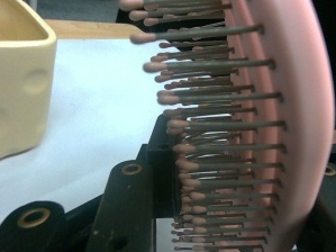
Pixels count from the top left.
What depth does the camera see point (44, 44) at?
roughly 0.170 m

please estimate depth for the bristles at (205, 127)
roughly 0.066 m

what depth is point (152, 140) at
roughly 0.091 m

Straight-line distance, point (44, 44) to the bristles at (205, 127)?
roughly 0.150 m

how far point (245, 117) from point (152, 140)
roughly 0.036 m

